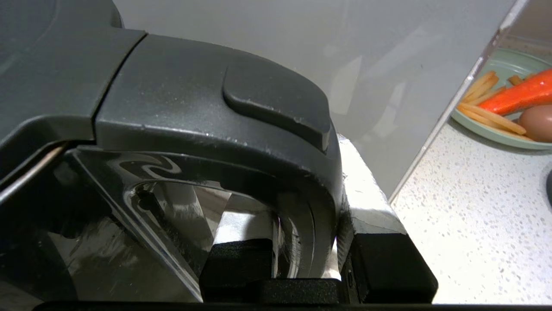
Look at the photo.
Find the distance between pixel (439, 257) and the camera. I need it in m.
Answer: About 0.253 meters.
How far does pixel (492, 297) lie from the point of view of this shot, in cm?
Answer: About 23.4 centimeters.
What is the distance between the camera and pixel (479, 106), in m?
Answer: About 0.356 meters.
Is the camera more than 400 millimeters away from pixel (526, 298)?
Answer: No.
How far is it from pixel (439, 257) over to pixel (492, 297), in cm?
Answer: About 4.7 centimeters.
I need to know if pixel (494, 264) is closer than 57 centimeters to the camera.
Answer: Yes.
